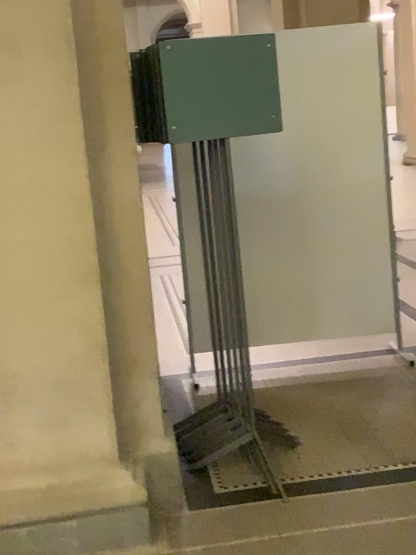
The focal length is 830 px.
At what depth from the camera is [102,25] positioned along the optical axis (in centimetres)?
295

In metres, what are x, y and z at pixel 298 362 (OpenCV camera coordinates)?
(0.52, 0.48, 4.84)

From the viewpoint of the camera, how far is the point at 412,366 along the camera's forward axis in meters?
4.76

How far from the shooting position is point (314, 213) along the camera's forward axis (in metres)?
4.78

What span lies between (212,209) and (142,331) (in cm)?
64

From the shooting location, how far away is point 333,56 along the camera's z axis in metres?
4.62

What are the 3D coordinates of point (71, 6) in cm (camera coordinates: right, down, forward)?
(-48, -94, 284)

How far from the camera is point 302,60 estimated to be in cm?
466

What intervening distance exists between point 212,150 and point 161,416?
1.19 m

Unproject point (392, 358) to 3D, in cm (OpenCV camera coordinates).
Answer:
(107, 46, 487)

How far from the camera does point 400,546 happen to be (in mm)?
2895

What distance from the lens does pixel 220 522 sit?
3.16 meters

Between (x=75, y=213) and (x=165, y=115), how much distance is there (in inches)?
25.2

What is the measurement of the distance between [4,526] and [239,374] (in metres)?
1.26

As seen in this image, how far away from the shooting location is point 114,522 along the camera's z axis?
10.0 ft

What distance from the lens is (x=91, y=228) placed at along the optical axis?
300 cm
